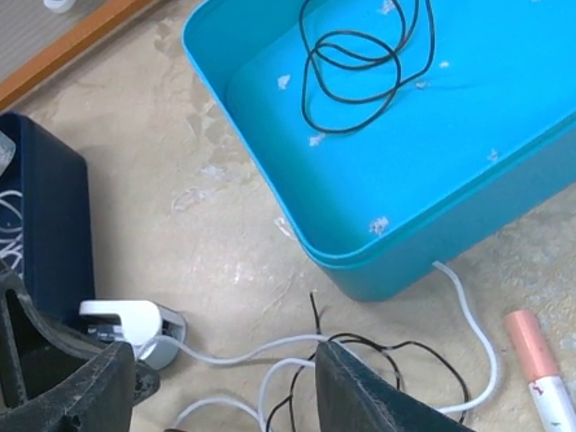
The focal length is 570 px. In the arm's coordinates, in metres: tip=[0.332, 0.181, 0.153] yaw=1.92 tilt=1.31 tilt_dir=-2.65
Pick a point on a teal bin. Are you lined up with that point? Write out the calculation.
Teal bin: pixel (572, 53)
Going straight down, the gripper lands at: (364, 426)
Error right in the image ≈ 0.120 m
Error up in the image ≈ 0.167 m
Image right, in the arm's axes = (cos(yaw), sin(yaw)) = (cos(1.92), sin(1.92)) = (-0.342, 0.940)
Image up, in the arm's axes = (-sin(yaw), cos(yaw)) = (-0.940, -0.342)
Move = error right × image right + error up × image up = 0.120 × (-0.342, 0.940) + 0.167 × (-0.940, -0.342) = (-0.198, 0.056) m
New position = tip + move = (0.332, 0.181) + (-0.198, 0.056) = (0.134, 0.237) m
Length of the move = √((-0.198)² + 0.056²) = 0.206 m
Lined up (within 0.02 m)? 0.206 ≥ 0.02, so no
